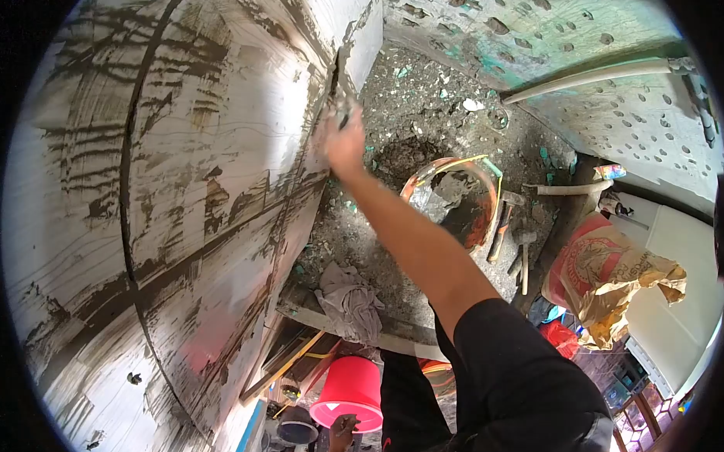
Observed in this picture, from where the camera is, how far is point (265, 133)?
9.88 inches

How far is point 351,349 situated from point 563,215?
1.126 metres

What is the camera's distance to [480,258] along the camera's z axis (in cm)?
82.3

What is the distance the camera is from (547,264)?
73.0 cm

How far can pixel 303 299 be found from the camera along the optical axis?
2.645 ft

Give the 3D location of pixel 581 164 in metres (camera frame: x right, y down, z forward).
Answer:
(0.896, -0.253, 0.638)

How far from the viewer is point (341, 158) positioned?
1.155ft

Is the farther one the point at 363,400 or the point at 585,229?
the point at 363,400

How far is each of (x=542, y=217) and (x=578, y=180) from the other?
0.763 feet

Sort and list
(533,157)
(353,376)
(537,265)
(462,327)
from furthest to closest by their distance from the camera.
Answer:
(353,376) → (537,265) → (533,157) → (462,327)

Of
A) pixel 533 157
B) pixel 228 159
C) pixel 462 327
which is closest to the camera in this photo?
pixel 228 159

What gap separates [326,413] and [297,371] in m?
0.254

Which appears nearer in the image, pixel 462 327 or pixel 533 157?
pixel 462 327

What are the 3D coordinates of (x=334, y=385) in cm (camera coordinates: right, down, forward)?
(-13.1, 73.4, 91.5)

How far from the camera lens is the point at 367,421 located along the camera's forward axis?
94.1cm

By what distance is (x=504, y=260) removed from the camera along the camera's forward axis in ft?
2.684

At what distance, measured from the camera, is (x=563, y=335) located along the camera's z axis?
28.53 inches

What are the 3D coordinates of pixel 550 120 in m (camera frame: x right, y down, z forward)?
(0.659, -0.372, 0.581)

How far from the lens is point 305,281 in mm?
896

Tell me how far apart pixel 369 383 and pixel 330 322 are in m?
0.437

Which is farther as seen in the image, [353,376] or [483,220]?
[353,376]

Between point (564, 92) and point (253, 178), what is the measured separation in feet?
2.379

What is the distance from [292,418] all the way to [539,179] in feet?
6.412
